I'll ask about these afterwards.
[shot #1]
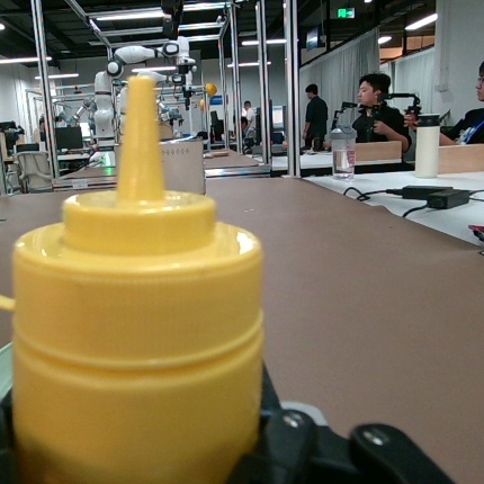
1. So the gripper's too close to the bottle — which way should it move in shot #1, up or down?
down
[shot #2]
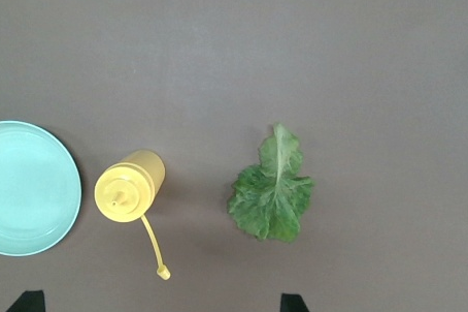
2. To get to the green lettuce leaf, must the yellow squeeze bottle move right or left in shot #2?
right
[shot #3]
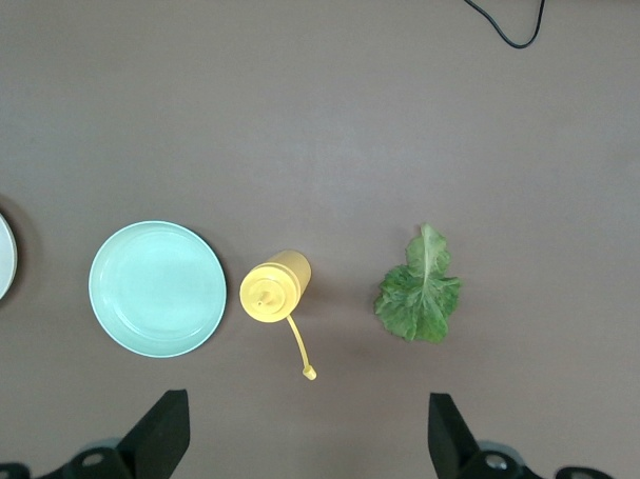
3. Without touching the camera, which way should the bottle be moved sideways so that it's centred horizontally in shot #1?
right
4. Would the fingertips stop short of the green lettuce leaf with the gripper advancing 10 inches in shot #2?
yes
